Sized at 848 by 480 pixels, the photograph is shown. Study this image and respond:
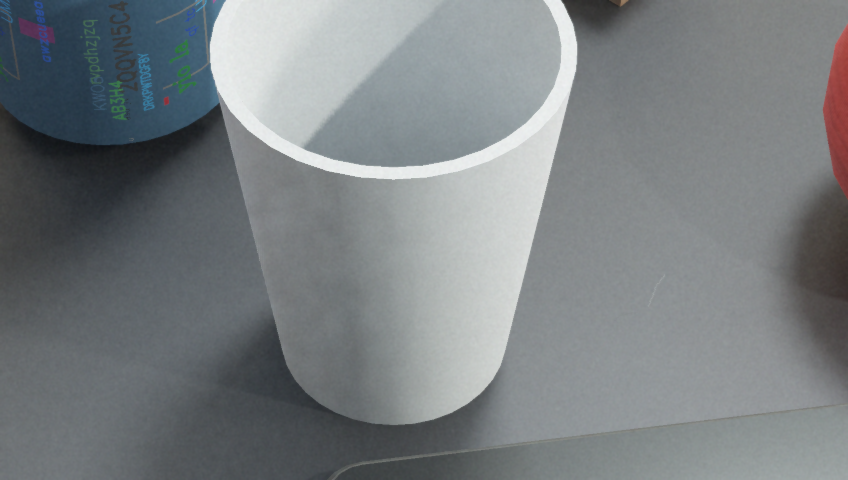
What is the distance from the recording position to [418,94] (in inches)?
19.69

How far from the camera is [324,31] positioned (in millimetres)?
485

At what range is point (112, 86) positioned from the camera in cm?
53.4

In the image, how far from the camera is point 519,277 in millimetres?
485

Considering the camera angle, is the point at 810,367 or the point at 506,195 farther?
the point at 810,367

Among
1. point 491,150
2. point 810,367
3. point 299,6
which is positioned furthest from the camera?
point 810,367

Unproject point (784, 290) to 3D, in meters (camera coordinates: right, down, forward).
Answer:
(0.081, 0.011, 0.528)

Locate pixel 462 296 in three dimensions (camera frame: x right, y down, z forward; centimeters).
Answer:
(0.8, 1.1, 46.7)

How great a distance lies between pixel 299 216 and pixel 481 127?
65mm

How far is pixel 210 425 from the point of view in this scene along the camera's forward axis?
0.50 meters

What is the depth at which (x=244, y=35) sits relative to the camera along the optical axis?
465 millimetres

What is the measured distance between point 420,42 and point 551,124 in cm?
5.8

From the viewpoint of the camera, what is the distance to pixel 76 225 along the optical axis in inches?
21.22

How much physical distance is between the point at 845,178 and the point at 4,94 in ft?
0.65

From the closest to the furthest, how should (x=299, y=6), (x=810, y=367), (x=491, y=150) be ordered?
(x=491, y=150)
(x=299, y=6)
(x=810, y=367)

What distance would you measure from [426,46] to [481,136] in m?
0.02

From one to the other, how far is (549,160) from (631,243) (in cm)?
8.4

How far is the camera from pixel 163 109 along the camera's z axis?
544 millimetres

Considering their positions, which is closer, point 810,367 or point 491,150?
point 491,150

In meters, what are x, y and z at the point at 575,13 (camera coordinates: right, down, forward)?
(0.038, -0.057, 0.589)

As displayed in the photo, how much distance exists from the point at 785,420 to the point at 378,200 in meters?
0.11

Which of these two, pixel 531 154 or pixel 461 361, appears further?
pixel 461 361

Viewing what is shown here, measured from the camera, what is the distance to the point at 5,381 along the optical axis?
0.51 meters
